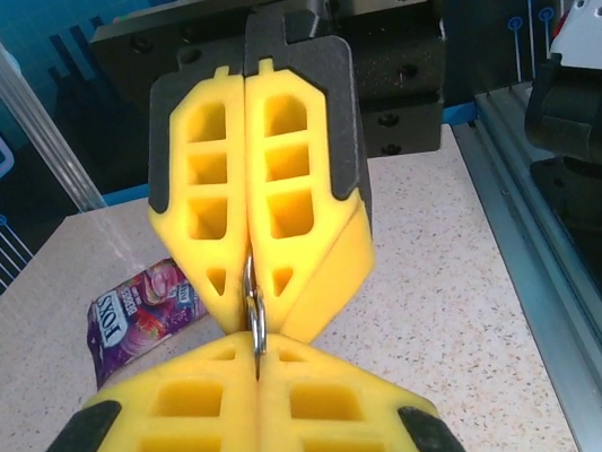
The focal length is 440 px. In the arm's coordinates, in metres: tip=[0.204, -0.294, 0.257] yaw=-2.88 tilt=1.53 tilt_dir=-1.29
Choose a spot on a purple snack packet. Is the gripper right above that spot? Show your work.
Purple snack packet: pixel (146, 310)
Going straight down, the gripper lands at: (258, 358)
Gap right in the image ≈ -0.215 m
Gap up in the image ≈ 0.287 m
Image right, in the arm's axes = (cos(yaw), sin(yaw)) = (cos(-2.88), sin(-2.88)) = (-0.966, -0.259)
Image up, in the arm's axes = (-sin(yaw), cos(yaw)) = (0.259, -0.966)
Move = gap right * image right + gap up * image up = -0.215 * (-0.966, -0.259) + 0.287 * (0.259, -0.966) = (0.282, -0.222) m
Goal = tip + move = (0.204, -0.294) + (0.282, -0.222) = (0.486, -0.516) m
Length of the move = sqrt(0.282^2 + (-0.222)^2) = 0.359 m
Lined up (within 0.02 m)? 0.359 >= 0.02, so no
